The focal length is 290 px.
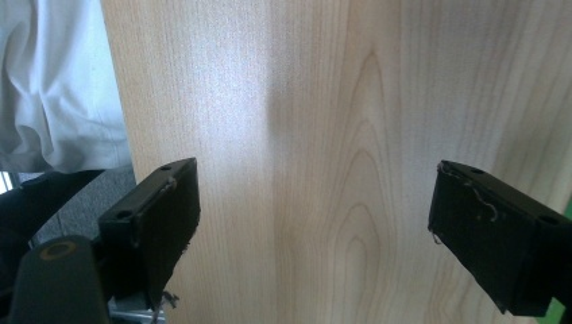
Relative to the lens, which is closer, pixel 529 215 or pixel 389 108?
pixel 529 215

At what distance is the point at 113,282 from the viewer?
0.215 ft

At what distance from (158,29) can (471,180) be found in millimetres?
143

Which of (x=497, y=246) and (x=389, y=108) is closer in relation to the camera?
(x=497, y=246)

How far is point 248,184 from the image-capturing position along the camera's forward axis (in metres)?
0.16

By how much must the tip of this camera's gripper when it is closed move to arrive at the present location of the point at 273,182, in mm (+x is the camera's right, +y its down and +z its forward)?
(-15, 3, 46)

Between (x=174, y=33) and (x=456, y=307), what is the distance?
0.22 metres

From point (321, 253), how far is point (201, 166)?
0.08 metres

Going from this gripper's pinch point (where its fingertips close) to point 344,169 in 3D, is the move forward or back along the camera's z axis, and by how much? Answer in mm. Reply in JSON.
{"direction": "forward", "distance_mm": 39}

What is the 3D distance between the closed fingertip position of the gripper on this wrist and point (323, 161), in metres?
0.04

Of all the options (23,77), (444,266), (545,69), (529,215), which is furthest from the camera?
(23,77)

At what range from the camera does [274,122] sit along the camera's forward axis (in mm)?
147

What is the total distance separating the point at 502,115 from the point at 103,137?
259 mm

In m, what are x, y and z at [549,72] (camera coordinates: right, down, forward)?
(0.115, -0.039, 0.126)

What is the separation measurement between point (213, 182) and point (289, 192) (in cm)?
4.2

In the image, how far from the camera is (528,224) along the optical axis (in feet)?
0.20

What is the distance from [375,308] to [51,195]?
1.138ft

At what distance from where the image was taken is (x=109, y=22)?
0.14 m

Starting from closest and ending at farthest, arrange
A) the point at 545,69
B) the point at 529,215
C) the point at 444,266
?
the point at 529,215 < the point at 545,69 < the point at 444,266

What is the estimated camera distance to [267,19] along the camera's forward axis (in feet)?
0.43

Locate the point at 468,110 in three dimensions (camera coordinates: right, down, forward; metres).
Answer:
(0.085, -0.025, 0.135)

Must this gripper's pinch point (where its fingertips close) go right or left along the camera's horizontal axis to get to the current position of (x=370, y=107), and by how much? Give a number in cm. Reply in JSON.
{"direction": "right", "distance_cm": 3.2}

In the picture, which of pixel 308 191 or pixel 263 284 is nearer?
pixel 308 191

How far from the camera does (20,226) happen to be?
10.62 inches

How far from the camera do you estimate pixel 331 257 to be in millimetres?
170

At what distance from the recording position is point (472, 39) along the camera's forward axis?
12.5 centimetres

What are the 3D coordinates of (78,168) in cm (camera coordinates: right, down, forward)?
(-19.7, 0.5, 27.8)
